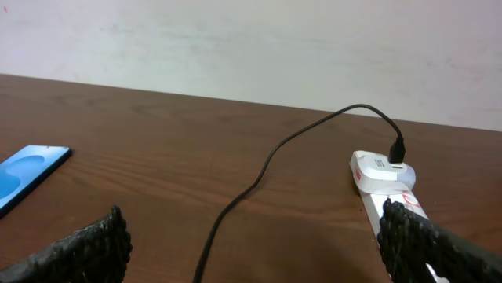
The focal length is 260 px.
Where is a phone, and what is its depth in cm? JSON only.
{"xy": [30, 165], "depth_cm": 35.9}
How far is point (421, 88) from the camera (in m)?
0.55
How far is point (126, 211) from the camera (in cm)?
30.9
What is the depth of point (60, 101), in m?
0.57
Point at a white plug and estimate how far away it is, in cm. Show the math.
Position in the image: (382, 178)
Edges: (378, 193), (385, 155)
Size in pixels = sqrt((385 - 378)^2 + (193 - 155)^2) = 39 px
Real size: about 5.1 cm
Depth = focal length * real size / size in pixels = 260 * 5.1 / 39 = 34.0 cm
